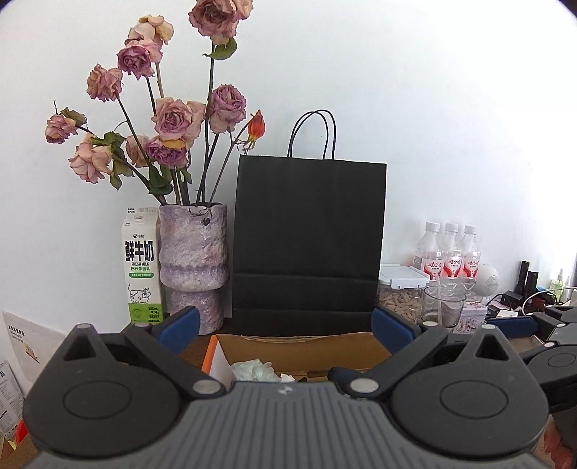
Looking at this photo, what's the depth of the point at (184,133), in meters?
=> 0.33 meters
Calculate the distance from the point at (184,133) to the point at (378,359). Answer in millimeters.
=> 442 millimeters
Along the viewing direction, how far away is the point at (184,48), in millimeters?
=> 472 millimeters
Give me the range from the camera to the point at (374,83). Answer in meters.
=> 0.51 meters
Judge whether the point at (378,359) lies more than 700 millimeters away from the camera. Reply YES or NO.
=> NO
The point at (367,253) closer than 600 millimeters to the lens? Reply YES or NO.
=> YES
